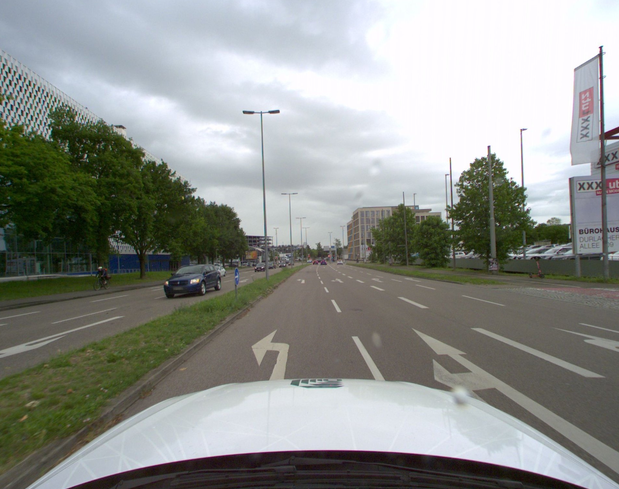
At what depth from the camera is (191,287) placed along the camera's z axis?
14.8 meters

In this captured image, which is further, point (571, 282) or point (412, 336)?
point (571, 282)

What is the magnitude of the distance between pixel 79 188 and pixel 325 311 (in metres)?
19.6

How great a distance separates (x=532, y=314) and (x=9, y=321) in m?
16.1

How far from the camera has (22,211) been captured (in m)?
18.7

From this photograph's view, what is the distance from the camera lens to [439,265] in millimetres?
38224

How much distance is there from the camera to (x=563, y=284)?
15348 millimetres

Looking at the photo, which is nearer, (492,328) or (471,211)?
(492,328)

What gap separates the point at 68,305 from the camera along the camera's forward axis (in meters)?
15.1

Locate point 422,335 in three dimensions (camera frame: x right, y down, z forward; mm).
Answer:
(2293, 1820, 6254)

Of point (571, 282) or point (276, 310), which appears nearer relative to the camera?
point (276, 310)

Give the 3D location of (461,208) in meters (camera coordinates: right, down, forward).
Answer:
(12.99, -3.02, 26.93)

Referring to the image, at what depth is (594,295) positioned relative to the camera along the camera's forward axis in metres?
11.9

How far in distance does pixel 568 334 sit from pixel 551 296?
7.56 meters

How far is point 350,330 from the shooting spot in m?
6.71

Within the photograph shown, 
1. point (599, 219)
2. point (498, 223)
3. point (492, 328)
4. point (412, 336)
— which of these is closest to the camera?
point (412, 336)

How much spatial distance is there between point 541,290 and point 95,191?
1234 inches

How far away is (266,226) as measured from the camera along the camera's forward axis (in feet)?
74.0

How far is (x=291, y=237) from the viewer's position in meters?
50.1

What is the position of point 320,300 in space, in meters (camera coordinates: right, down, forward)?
(0.42, 2.15, 11.95)

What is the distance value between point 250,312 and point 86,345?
4561 millimetres

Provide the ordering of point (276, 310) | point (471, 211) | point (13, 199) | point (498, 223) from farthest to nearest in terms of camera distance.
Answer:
point (498, 223) → point (471, 211) → point (13, 199) → point (276, 310)

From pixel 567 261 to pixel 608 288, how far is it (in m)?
14.9
